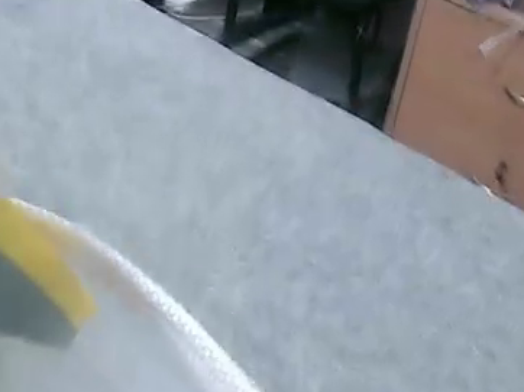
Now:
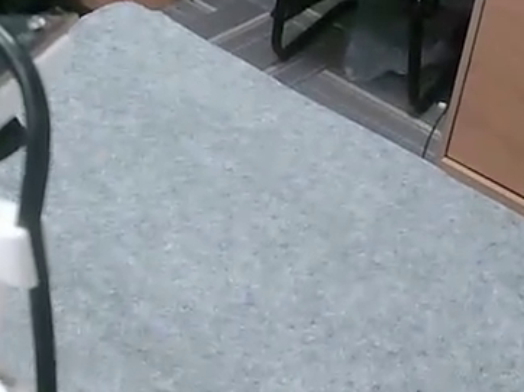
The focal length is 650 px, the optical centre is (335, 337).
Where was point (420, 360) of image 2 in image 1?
[358, 279]
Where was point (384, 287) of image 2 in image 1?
[324, 218]
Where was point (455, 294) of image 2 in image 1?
[390, 228]
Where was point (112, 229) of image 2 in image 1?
[58, 154]
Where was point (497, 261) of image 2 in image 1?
[429, 204]
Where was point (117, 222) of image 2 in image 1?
[64, 148]
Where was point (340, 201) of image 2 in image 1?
[284, 147]
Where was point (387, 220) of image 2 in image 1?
[328, 165]
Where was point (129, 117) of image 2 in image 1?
[79, 65]
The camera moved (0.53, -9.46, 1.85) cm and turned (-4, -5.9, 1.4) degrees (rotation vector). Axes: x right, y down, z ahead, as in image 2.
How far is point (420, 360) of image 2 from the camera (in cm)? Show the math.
In image 1: (358, 279)
Lens distortion: small
With the camera's turn undone = (358, 279) rotated by (4, 5.9, -1.4) degrees = (424, 231)
Parallax in y = 231 - 360 = -129 px
Pixels from centre = 231 - 337 = -106 px
Depth = (focal length * move down - pixels from centre * move ahead) / parallax = (650 * (-9.46) - (-106) * 1.85) / (-129) = (-6149 - (-196.1)) / (-129) = -5952.9 / (-129) = 46.1 cm
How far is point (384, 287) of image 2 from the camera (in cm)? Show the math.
In image 1: (324, 218)
Lens distortion: small
With the camera's turn undone = (324, 218) rotated by (4, 5.9, -1.4) degrees = (388, 169)
Parallax in y = 169 - 287 = -118 px
Pixels from centre = 169 - 337 = -168 px
Depth = (focal length * move down - pixels from centre * move ahead) / parallax = (650 * (-9.46) - (-168) * 1.85) / (-118) = (-6149 - (-310.8)) / (-118) = -5838.2 / (-118) = 49.5 cm
